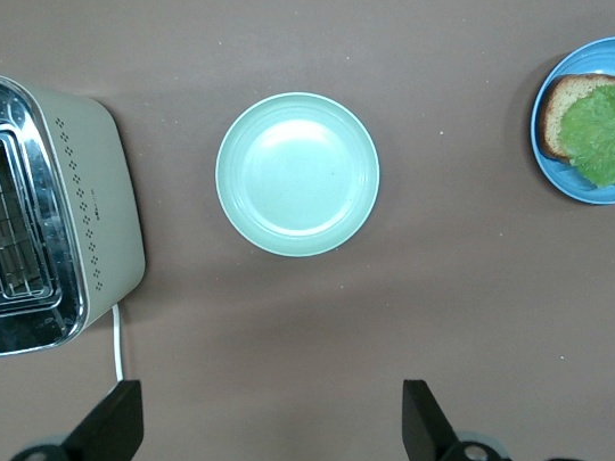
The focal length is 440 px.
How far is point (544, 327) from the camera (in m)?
0.598
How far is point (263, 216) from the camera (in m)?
0.563
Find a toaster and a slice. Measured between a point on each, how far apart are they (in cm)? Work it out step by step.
Toaster: pixel (31, 154), depth ≈ 37.5 cm
Slice: pixel (567, 89), depth ≈ 52.6 cm
Offset across the image ≈ 56.1 cm
Depth offset = 52.6 − 37.5 = 15.1 cm
Distance = √(offset across the image² + depth offset²) = √(56.1² + 15.1²) = 58.1 cm
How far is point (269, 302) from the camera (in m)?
0.590
